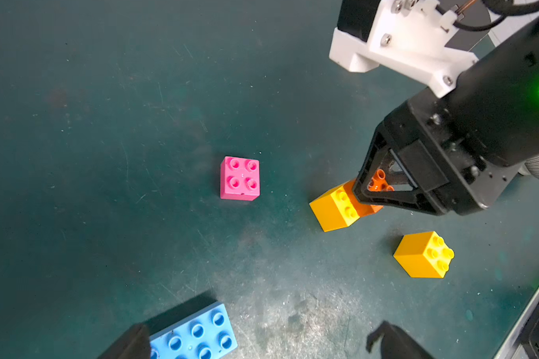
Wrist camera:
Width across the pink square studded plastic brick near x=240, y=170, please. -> 33 millimetres
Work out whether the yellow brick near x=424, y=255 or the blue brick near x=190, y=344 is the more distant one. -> the yellow brick
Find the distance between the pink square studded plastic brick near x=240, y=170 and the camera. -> 228 millimetres
